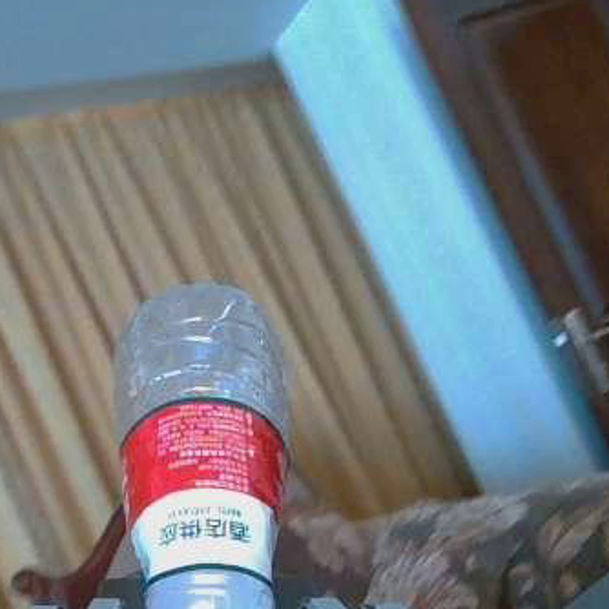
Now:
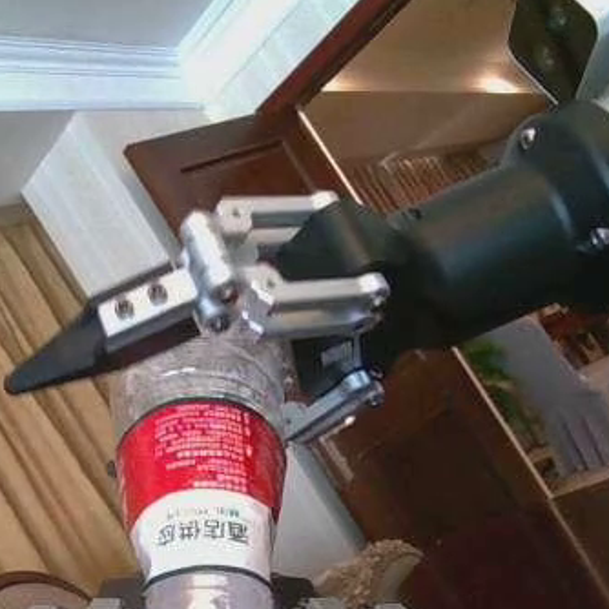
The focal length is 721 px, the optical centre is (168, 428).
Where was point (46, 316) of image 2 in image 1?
[279, 187]
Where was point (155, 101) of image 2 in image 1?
out of view
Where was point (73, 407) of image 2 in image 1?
[298, 285]
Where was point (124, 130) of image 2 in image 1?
out of view
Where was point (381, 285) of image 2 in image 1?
out of view
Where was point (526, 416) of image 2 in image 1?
out of view
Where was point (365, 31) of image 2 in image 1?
out of view
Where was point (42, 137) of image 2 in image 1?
out of view
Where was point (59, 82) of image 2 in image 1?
out of view
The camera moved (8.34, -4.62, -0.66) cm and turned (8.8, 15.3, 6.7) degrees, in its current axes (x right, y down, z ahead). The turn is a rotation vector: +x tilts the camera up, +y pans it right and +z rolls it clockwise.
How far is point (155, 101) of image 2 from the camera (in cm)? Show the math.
In image 1: out of view, so can't triangulate
Depth ≈ 269.4 cm
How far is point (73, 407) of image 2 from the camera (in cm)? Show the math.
In image 1: (298, 285)
Lens distortion: small
Corrected for the turn = (298, 285) rotated by (-8.8, -15.3, -6.7) degrees = (93, 396)
Shift in x = 93 − 73 = 20 px
Pixels from centre = 93 − 168 = -75 px
Depth = (focal length × move right − pixels from centre × move ahead) / shift = (721 × 8.34 − (-75) × (-0.66)) / 20 = (6013.14 − 49.5) / 20 = 5963.64 / 20 = 298.2 cm
